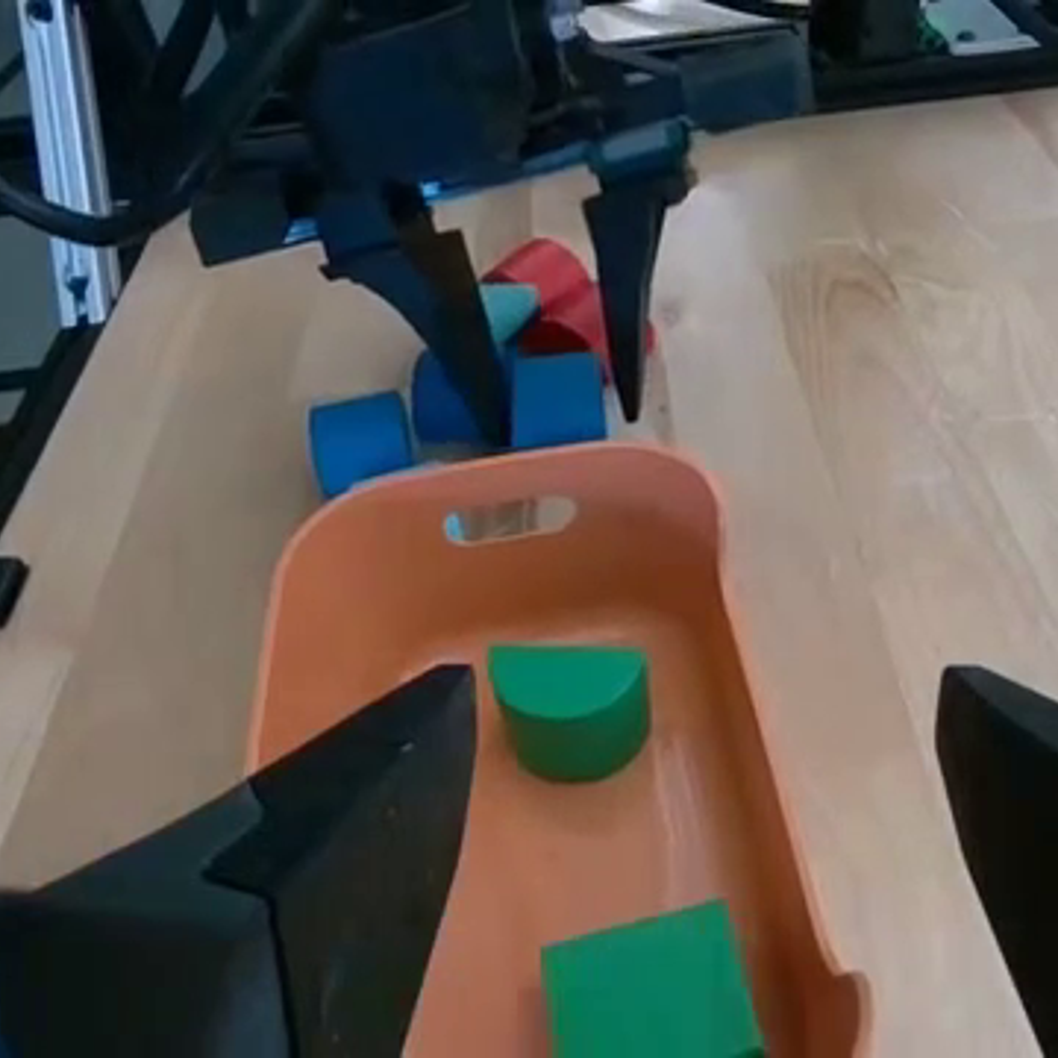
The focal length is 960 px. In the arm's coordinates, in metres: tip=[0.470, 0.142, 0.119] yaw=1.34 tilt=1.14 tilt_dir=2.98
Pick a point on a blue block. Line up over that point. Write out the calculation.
Blue block: pixel (360, 451)
Spot straight below the gripper: (761, 991)
Error right in the image: about -0.110 m
Error up in the image: about 0.168 m
Image right, in the arm's axes = (cos(yaw), sin(yaw)) = (cos(1.34), sin(1.34)) = (0.229, 0.973)
Image up, in the arm's axes = (-sin(yaw), cos(yaw)) = (-0.973, 0.229)
Move = error right * image right + error up * image up = -0.110 * (0.229, 0.973) + 0.168 * (-0.973, 0.229) = (-0.189, -0.069) m
New position = tip + move = (0.470, 0.142) + (-0.189, -0.069) = (0.281, 0.073) m
Distance to move = sqrt((-0.189)^2 + (-0.069)^2) = 0.201 m
Lined up before the move (within 0.02 m)? 0.201 >= 0.02, so no
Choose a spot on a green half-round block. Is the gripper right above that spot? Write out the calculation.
Green half-round block: pixel (568, 689)
Spot straight below the gripper: (761, 991)
Error right in the image: about -0.038 m
Error up in the image: about 0.066 m
Image right, in the arm's axes = (cos(yaw), sin(yaw)) = (cos(1.34), sin(1.34)) = (0.229, 0.973)
Image up, in the arm's axes = (-sin(yaw), cos(yaw)) = (-0.973, 0.229)
Move = error right * image right + error up * image up = -0.038 * (0.229, 0.973) + 0.066 * (-0.973, 0.229) = (-0.073, -0.022) m
New position = tip + move = (0.470, 0.142) + (-0.073, -0.022) = (0.397, 0.120) m
Distance to move = sqrt((-0.073)^2 + (-0.022)^2) = 0.076 m
Lined up (within 0.02 m)? 0.076 >= 0.02, so no
